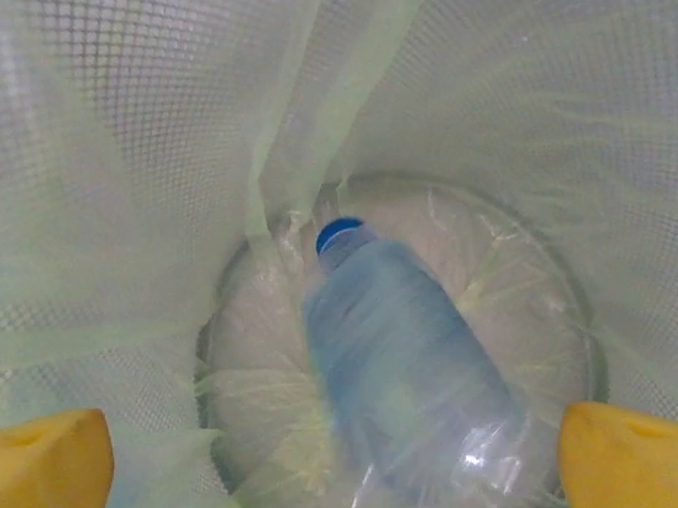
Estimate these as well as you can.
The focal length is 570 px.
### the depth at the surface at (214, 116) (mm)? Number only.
169

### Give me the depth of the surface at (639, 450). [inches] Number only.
3.0

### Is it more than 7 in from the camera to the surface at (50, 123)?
No.

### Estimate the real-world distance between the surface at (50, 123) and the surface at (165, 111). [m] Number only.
0.035

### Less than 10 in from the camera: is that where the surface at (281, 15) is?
Yes.

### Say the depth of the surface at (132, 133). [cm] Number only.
14.6

